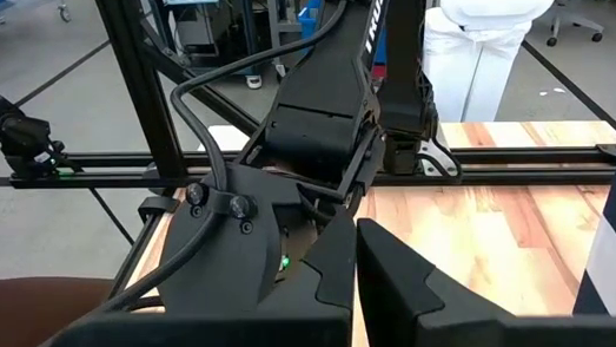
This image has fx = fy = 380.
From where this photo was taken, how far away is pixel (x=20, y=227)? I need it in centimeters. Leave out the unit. 167.2
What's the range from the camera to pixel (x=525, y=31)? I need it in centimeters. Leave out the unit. 155.9
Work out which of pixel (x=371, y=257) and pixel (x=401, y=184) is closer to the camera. pixel (x=371, y=257)
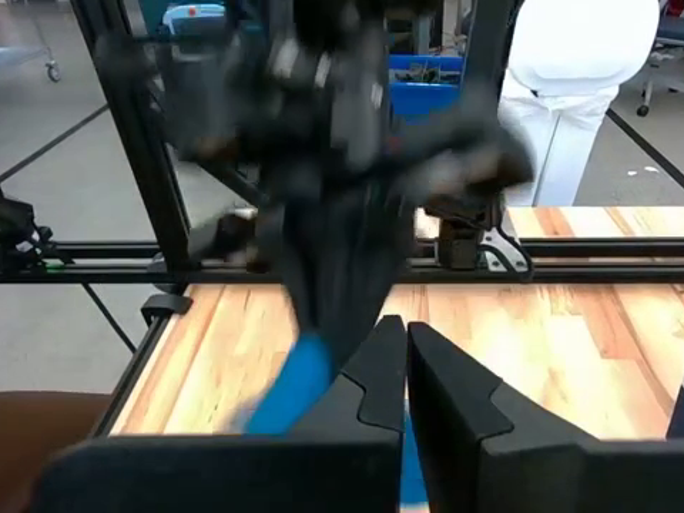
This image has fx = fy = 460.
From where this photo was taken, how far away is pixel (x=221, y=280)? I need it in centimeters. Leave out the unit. 62.5
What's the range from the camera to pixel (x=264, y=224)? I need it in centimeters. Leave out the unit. 22.0
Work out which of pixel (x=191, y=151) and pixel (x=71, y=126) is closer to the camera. pixel (x=191, y=151)
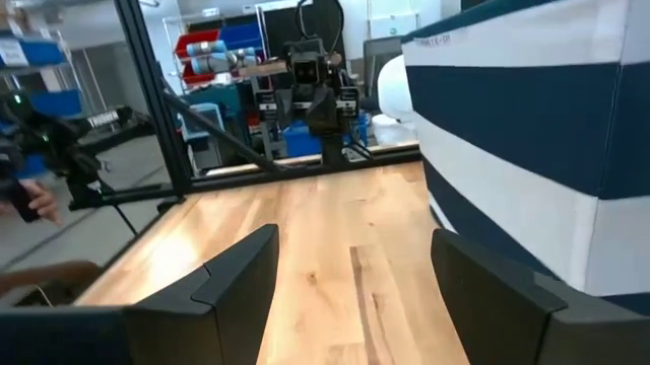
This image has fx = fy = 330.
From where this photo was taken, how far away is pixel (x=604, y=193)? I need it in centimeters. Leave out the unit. 16.1
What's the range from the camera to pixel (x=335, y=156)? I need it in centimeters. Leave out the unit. 75.4
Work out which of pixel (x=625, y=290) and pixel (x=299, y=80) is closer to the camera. pixel (x=625, y=290)
